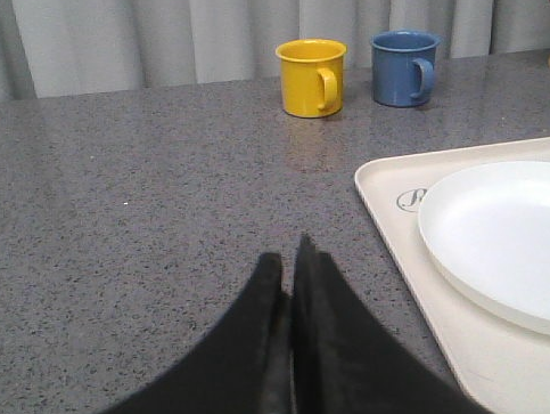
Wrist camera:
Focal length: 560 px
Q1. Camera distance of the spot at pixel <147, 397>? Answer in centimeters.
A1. 6.9 centimeters

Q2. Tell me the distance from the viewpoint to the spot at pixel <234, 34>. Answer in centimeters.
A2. 69.7 centimeters

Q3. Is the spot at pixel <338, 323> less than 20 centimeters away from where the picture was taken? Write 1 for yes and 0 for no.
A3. 1

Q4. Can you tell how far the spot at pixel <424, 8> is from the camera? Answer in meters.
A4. 0.698 meters

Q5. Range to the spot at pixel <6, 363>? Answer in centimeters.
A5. 33.6 centimeters

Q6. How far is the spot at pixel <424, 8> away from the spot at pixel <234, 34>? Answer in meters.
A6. 0.247 meters

